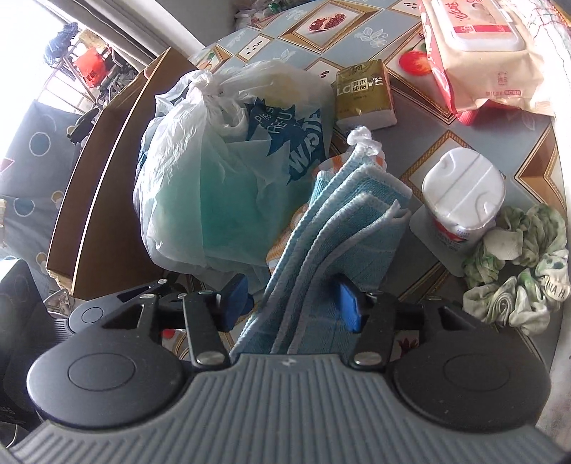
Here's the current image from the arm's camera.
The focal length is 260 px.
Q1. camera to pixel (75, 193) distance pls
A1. Approx. 43.7 cm.

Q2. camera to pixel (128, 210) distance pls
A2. Approx. 28.5 cm.

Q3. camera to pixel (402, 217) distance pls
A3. Approx. 11.9 cm.

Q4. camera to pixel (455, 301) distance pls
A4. Approx. 15.6 cm.

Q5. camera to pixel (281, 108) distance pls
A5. Approx. 22.5 cm.

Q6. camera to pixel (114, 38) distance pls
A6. Approx. 115.5 cm.

